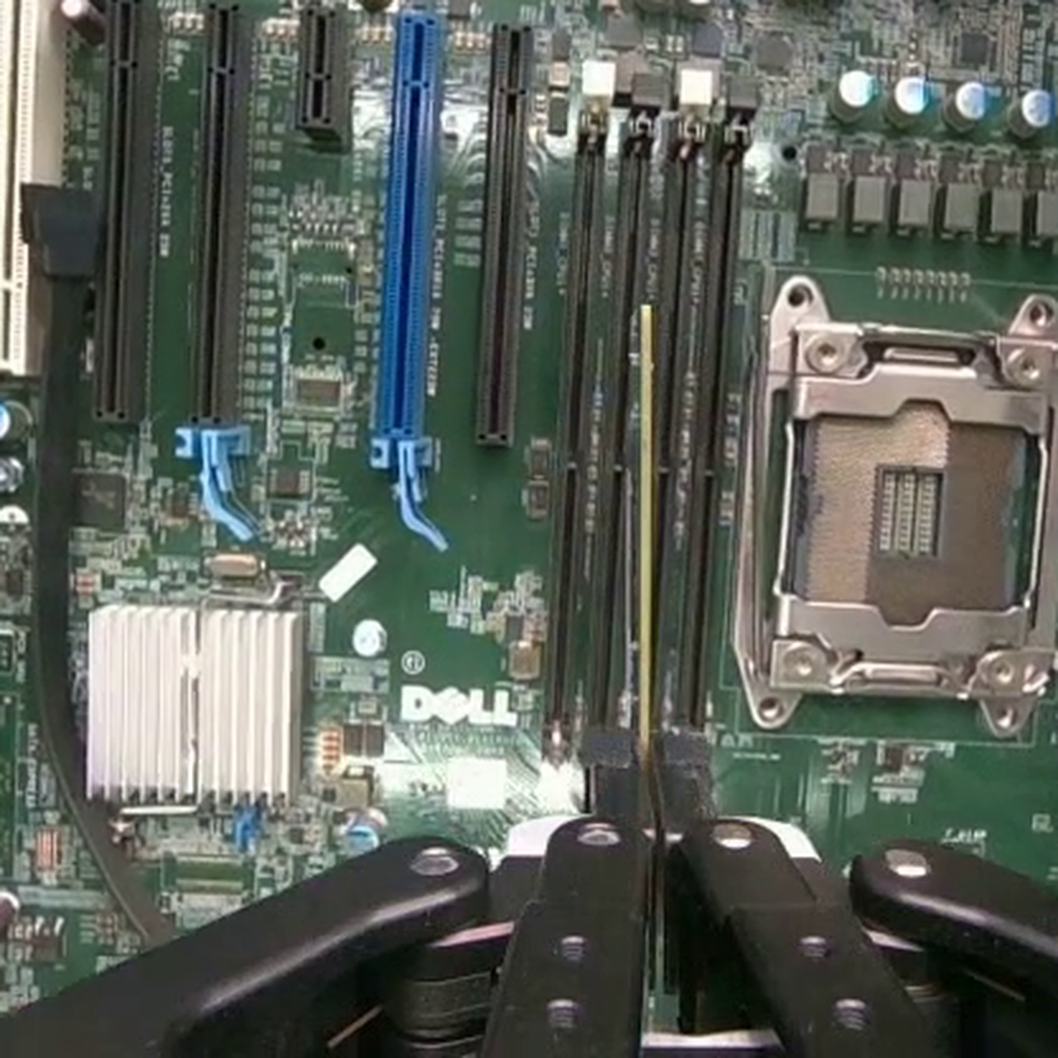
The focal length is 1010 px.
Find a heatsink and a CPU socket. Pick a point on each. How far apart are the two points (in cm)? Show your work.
Heatsink: at (194, 687), depth ≈ 21.9 cm
CPU socket: at (906, 461), depth ≈ 22.8 cm
Gap across the image ≈ 16.7 cm
Depth gap = 22.8 - 21.9 = 0.9 cm
Distance = sqrt(gap across the image^2 + depth gap^2) = sqrt(16.7^2 + 0.9^2) = 16.7 cm
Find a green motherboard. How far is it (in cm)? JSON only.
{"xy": [443, 708], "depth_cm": 23.0}
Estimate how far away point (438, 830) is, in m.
0.23
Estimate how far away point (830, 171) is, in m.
0.23
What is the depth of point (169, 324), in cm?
22.2
